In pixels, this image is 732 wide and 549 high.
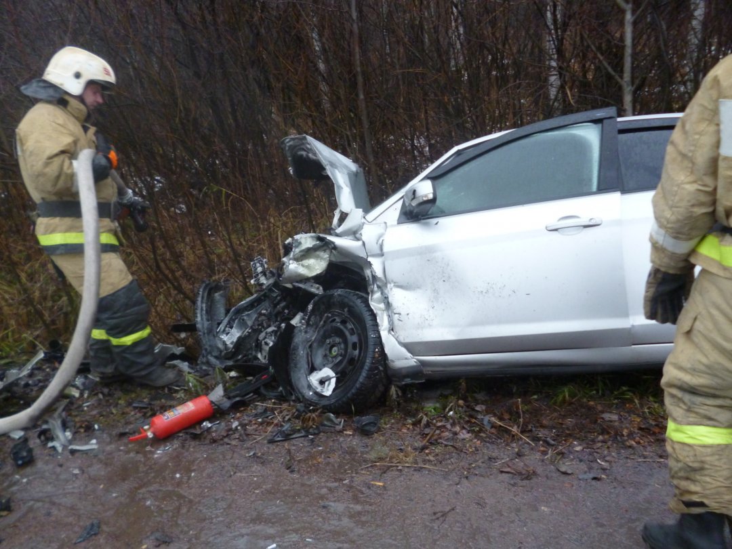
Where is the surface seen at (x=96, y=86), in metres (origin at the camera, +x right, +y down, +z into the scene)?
(-1.75, -1.22, 4.13)

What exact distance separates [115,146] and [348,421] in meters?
4.93

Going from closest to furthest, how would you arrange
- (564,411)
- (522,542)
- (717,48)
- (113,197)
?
(522,542) → (564,411) → (113,197) → (717,48)

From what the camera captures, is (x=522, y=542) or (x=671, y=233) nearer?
(x=671, y=233)

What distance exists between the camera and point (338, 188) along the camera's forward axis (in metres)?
4.01

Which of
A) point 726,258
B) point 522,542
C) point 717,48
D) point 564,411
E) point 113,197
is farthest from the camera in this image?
point 717,48

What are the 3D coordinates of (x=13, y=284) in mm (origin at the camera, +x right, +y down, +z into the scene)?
(-3326, 93, 6000)

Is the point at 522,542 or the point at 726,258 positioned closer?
the point at 726,258

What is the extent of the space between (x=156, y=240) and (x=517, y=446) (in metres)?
4.44

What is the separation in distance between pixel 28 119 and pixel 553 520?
3.68 metres

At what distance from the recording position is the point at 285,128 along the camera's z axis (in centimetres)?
729

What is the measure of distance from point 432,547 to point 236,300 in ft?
10.6

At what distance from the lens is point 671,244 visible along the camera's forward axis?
2027mm

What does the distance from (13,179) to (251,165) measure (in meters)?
2.58

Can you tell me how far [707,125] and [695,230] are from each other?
32cm

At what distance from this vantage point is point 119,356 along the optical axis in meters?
4.23

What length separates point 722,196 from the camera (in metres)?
1.84

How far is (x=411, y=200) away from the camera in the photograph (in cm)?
348

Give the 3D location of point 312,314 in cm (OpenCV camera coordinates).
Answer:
(-35, 26, 414)

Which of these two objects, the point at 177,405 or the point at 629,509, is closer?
the point at 629,509

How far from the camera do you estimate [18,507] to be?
322cm

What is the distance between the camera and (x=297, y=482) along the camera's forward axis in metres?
3.22

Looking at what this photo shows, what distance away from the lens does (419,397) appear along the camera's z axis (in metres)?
3.93
